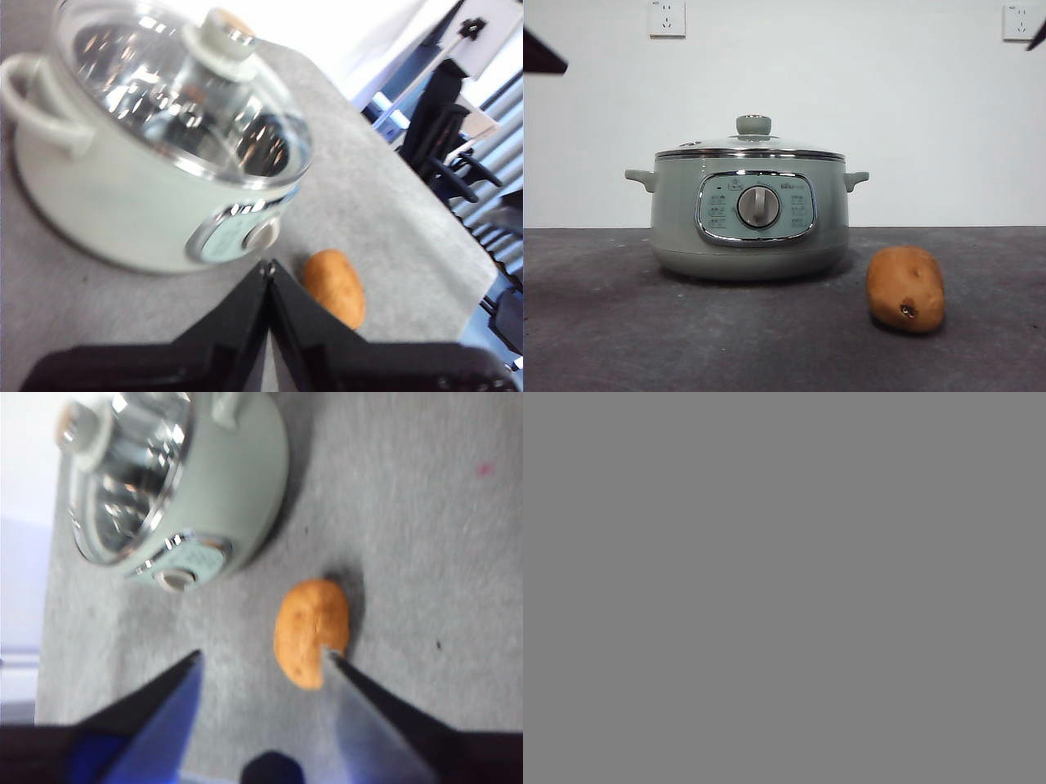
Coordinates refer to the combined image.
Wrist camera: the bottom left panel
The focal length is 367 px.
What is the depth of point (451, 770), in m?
0.06
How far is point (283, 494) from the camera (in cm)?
37.8
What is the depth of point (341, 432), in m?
0.36
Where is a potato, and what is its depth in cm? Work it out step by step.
Location: (311, 630)
Edge pixels: (311, 579), (311, 690)
Span in the image = 690 - 579 = 111 px
True span: about 9.3 cm
Depth = focal length * true span / span in the image = 367 * 9.3 / 111 = 30.7 cm
